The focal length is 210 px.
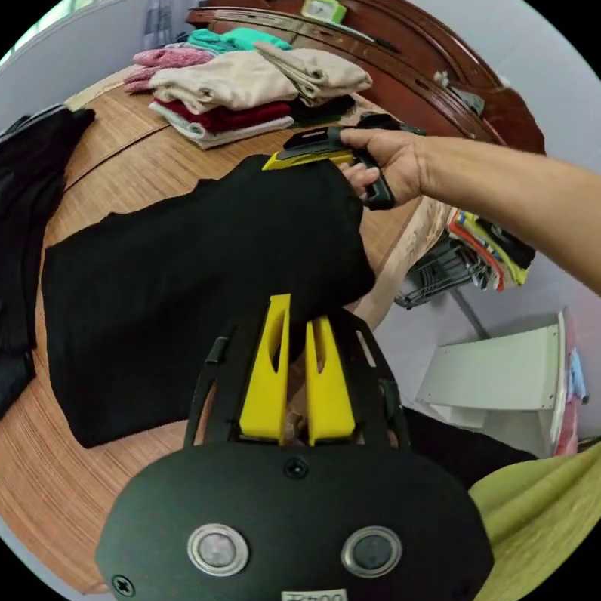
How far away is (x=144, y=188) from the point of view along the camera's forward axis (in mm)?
294

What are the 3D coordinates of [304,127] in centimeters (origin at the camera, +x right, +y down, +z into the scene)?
(1.4, -46.3, 46.3)

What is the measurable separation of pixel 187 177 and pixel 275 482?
445mm

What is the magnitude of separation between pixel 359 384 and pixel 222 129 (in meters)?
0.477

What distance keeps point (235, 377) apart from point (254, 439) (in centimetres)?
2.5

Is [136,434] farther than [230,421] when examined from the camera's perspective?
Yes

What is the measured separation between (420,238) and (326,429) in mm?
503

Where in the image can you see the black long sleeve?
[196, 288]

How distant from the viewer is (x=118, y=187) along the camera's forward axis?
0.278 metres

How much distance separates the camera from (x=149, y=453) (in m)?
0.206

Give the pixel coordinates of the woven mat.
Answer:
(119, 160)

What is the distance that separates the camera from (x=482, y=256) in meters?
0.514

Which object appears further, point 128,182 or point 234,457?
point 128,182

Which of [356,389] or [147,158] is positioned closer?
[356,389]

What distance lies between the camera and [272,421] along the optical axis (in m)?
0.062

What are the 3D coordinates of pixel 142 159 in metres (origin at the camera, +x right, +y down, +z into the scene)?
(-0.319, -0.289, 0.304)

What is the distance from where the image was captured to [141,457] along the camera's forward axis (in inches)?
7.86

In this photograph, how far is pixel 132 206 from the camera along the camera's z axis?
28.1 centimetres

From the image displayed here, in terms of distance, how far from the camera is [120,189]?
0.278m
